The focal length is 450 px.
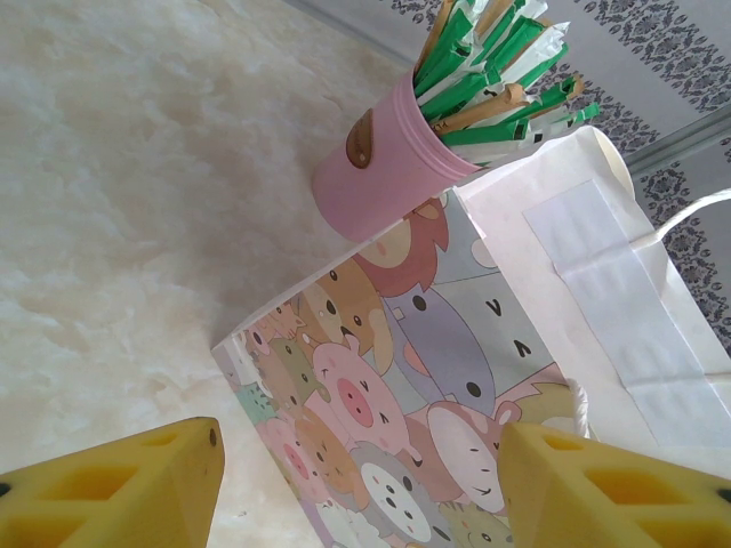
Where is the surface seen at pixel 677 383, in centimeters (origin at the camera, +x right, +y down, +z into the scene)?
(15.5, 5.1, 21.5)

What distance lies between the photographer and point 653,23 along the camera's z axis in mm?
599

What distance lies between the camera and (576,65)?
2.171 feet

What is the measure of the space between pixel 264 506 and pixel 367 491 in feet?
0.399

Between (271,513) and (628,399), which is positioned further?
(271,513)

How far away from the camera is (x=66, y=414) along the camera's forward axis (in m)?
0.281

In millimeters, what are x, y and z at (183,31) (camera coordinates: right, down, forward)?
(-166, -235, 423)

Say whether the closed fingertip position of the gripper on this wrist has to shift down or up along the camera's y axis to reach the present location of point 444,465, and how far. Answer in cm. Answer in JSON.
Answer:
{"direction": "down", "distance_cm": 4.2}

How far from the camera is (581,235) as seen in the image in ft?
0.700

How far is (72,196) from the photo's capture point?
1.060 feet

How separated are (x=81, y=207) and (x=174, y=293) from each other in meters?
0.090

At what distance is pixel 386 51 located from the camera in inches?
24.35

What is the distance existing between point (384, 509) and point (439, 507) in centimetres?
5.5

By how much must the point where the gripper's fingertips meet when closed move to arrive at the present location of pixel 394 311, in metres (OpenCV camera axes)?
(0.013, -0.022, 0.077)

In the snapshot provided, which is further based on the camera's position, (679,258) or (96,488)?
(679,258)

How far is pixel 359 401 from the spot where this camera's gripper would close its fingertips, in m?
0.124

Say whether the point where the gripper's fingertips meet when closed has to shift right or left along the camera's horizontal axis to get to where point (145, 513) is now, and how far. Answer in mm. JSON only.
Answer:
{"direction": "left", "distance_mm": 31}

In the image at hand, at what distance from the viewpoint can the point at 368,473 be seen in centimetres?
23.7

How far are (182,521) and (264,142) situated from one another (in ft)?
1.325

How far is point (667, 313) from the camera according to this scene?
0.673 ft

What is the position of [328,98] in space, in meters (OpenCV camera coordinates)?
(-0.033, -0.201, 0.503)

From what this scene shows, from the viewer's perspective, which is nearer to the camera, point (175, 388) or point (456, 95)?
point (456, 95)

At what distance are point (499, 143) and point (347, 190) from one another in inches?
6.14

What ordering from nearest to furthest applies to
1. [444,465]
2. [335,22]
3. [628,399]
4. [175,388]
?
[444,465] < [628,399] < [175,388] < [335,22]

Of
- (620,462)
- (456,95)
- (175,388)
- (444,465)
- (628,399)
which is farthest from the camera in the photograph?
(175,388)

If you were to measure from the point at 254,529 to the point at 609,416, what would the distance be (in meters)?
0.249

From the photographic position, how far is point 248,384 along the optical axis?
1.041 feet
